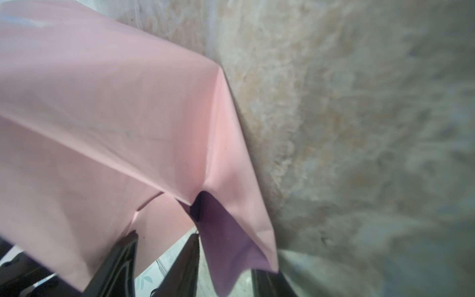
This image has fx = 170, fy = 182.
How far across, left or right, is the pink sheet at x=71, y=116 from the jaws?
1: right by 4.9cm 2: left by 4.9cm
2
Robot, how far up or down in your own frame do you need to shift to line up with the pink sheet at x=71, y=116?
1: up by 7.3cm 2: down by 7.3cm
1
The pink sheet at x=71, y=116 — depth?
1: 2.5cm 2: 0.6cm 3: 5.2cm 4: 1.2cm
3
